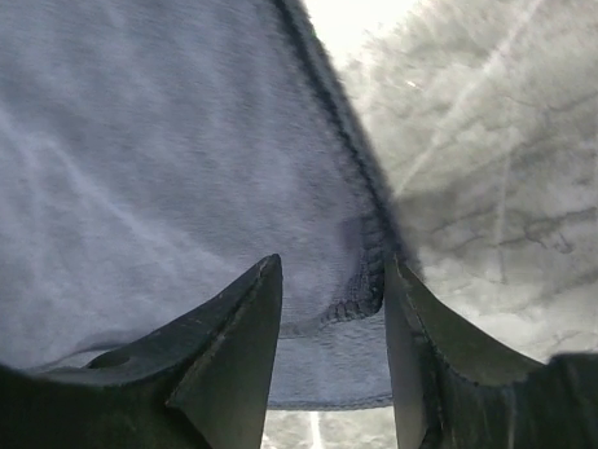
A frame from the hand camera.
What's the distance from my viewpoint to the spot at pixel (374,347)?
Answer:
18.4 cm.
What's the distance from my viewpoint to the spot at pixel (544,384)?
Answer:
3.6 cm.
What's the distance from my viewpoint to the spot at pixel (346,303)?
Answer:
17.8 cm.
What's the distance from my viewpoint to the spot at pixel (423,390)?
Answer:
7.3 cm.
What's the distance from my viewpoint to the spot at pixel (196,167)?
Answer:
18.5 cm.
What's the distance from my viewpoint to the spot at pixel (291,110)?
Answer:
15.6 cm.
